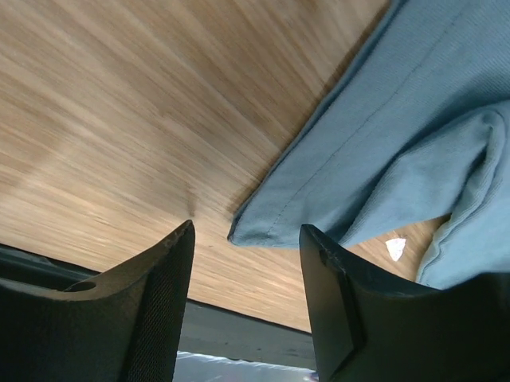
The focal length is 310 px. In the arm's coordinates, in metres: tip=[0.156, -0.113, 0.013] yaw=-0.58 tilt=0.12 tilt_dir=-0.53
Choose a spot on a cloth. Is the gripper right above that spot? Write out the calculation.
Cloth: at (404, 145)
Where the gripper would land: (248, 231)
Gap right in the image ≈ 0.062 m
Gap up in the image ≈ 0.043 m
Image right, in the arm's axes = (cos(yaw), sin(yaw)) = (cos(-0.58), sin(-0.58)) = (0.836, -0.548)
Image up, in the arm's axes = (-sin(yaw), cos(yaw)) = (0.548, 0.836)
Move = gap right × image right + gap up × image up = 0.062 × (0.836, -0.548) + 0.043 × (0.548, 0.836) = (0.075, 0.002) m
Target = tip + move = (0.156, -0.113) + (0.075, 0.002) = (0.231, -0.111) m
Length of the move = √(0.075² + 0.002²) = 0.075 m
Lined up (within 0.02 m)? 0.075 ≥ 0.02, so no
